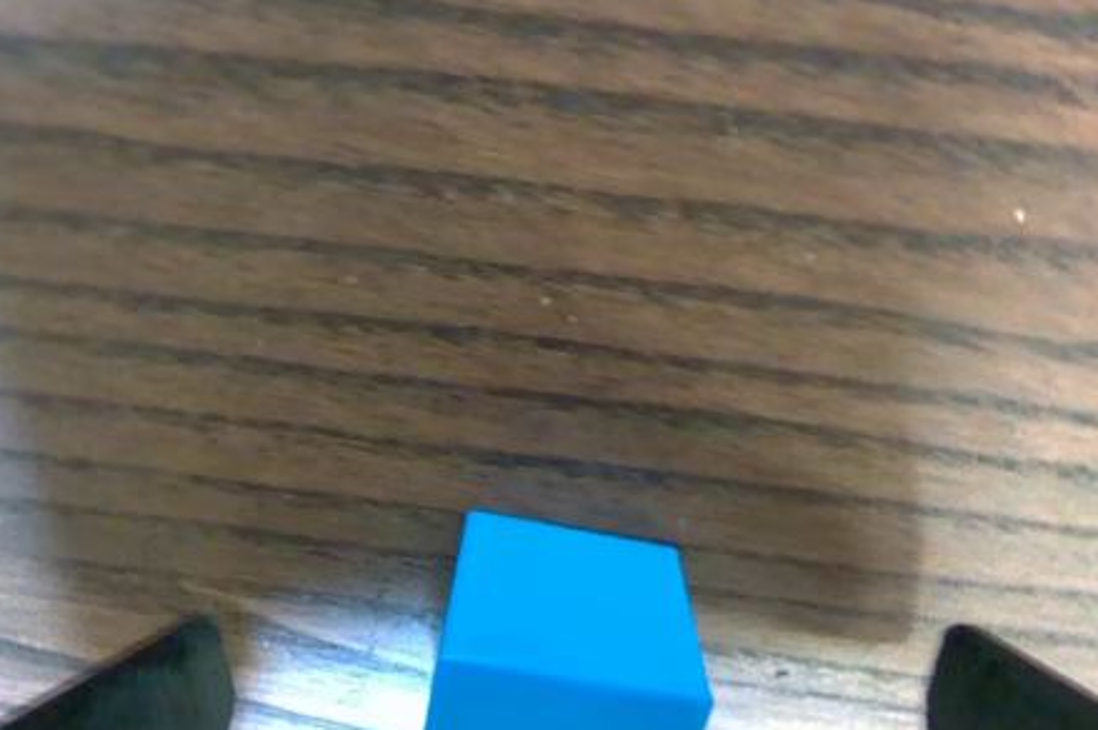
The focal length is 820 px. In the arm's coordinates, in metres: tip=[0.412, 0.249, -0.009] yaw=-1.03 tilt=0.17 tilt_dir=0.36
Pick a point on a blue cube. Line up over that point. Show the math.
Blue cube: at (569, 708)
Going straight down, the gripper lands at: (576, 664)
Error right in the picture ≈ -0.002 m
Error up in the picture ≈ 0.009 m (measured in the arm's xy plane; from this camera angle, the point appears below the landing spot)
Picture right, in the arm's axes = (cos(yaw), sin(yaw)) = (cos(-1.03), sin(-1.03)) = (0.515, -0.857)
Picture up, in the arm's axes = (-sin(yaw), cos(yaw)) = (0.857, 0.515)
Move = error right · picture right + error up · picture up = -0.002 · (0.515, -0.857) + 0.009 · (0.857, 0.515) = (0.007, 0.006) m
Target = tip + move = (0.412, 0.249) + (0.007, 0.006) = (0.419, 0.255) m
Distance to move = √(0.007² + 0.006²) = 0.009 m
Lined up before the move (within 0.02 m)? 0.009 < 0.02, so yes
